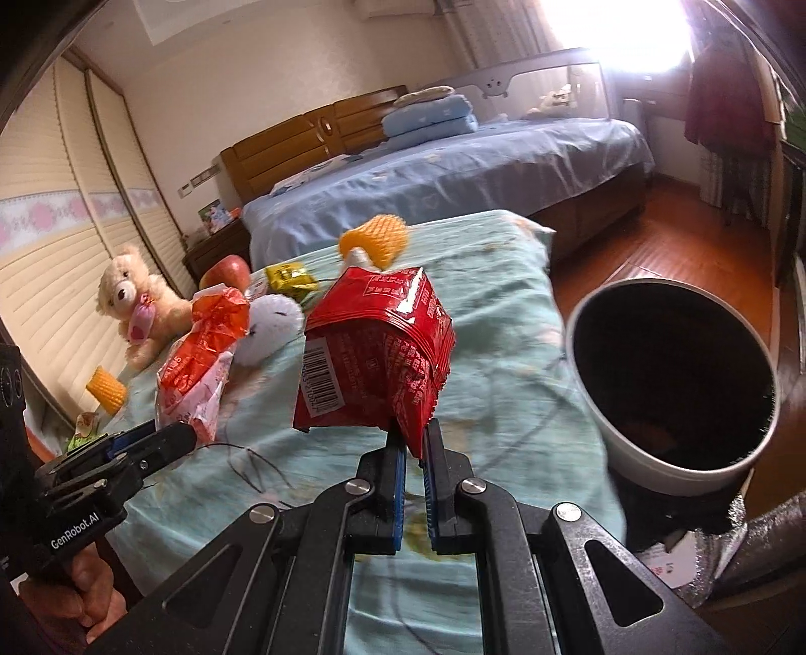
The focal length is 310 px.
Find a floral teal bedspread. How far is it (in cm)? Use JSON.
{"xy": [510, 408], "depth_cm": 15.9}
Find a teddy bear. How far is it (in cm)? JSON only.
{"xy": [157, 330], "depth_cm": 43.5}
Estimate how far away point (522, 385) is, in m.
0.167
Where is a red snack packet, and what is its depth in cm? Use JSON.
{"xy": [379, 337], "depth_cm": 10.8}
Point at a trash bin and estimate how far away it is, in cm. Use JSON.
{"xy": [675, 376], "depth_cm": 24.0}
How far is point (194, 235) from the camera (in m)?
1.887
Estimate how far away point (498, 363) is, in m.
0.191
